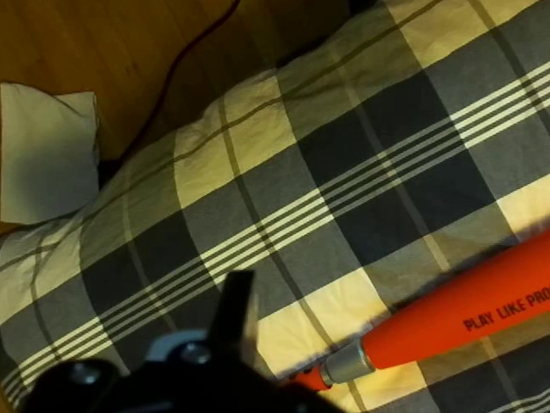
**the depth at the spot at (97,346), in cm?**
Depth: 77.7 cm.

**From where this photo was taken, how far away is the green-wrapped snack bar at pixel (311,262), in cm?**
The camera can't see the green-wrapped snack bar from here.

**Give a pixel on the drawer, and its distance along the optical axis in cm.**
I can't find the drawer in this picture.

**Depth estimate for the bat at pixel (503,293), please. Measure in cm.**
About 59.2 cm from the camera.

